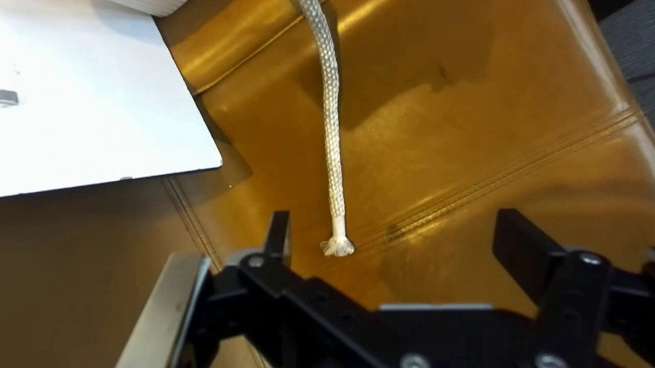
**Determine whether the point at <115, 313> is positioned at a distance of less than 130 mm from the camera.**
no

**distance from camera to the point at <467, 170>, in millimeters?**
340 mm

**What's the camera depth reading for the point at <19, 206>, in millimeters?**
260 mm

